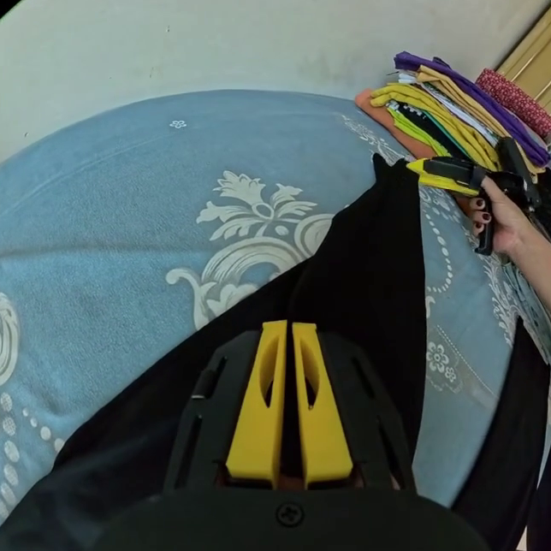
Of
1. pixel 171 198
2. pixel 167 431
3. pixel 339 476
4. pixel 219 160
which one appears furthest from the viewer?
pixel 219 160

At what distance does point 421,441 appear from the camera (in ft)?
0.514

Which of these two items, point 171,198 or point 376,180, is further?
point 376,180

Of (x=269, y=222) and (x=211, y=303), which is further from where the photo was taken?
(x=269, y=222)

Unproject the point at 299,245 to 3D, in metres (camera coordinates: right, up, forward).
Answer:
(0.022, 0.029, 0.234)

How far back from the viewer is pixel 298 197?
27.1 centimetres

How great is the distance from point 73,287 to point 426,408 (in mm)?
331

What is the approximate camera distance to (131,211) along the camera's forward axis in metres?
0.205

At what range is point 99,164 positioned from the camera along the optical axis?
0.227 m

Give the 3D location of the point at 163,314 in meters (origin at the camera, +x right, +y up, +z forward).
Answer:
(-0.083, -0.026, 0.167)

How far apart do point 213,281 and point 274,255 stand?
0.199 feet

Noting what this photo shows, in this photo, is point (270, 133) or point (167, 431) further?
point (270, 133)

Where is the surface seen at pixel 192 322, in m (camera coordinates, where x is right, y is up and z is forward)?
(-0.061, -0.033, 0.170)

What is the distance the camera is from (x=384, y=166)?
0.382m

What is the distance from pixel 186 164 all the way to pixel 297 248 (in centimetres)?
15.9

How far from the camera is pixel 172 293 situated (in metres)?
0.177

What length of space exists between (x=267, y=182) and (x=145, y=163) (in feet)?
0.457

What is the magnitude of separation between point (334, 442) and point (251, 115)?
0.428 metres

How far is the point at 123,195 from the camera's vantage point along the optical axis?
213mm

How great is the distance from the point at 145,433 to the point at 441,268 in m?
0.377

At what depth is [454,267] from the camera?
30.2cm

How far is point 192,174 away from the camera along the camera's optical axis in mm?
247

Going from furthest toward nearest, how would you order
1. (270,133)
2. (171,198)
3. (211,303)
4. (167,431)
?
1. (270,133)
2. (171,198)
3. (211,303)
4. (167,431)
